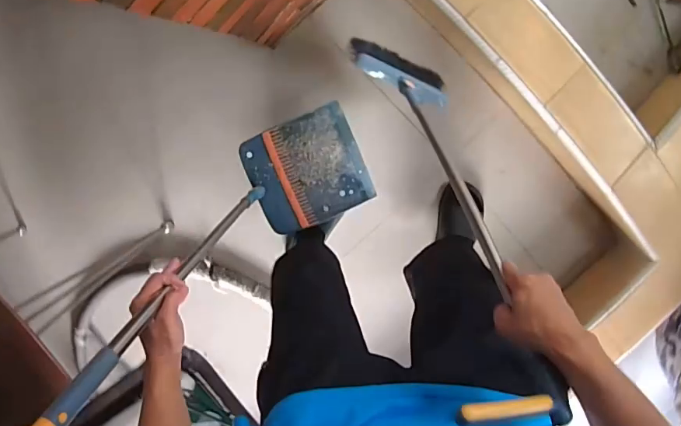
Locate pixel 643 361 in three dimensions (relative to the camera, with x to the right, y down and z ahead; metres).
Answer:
(1.025, 0.525, 1.339)

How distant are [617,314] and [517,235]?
33.9 cm

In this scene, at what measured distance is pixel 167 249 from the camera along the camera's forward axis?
1.216m

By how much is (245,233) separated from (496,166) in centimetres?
66.4

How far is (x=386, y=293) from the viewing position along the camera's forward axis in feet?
4.304

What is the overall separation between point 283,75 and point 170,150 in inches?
14.37

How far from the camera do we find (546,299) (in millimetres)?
450

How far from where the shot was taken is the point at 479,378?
57.5 centimetres

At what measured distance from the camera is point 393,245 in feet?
4.134

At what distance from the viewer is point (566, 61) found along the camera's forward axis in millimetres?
885

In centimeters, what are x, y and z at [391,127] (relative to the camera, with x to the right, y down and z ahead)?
(12.7, -21.2, 117.5)

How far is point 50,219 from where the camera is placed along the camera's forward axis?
1.309m

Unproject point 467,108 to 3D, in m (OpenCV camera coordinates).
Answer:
(0.313, -0.255, 1.133)

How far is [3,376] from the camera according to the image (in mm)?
636

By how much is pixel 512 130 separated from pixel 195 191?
0.843m

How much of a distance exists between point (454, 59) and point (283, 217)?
1.846ft

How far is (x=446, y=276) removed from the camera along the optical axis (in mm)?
911
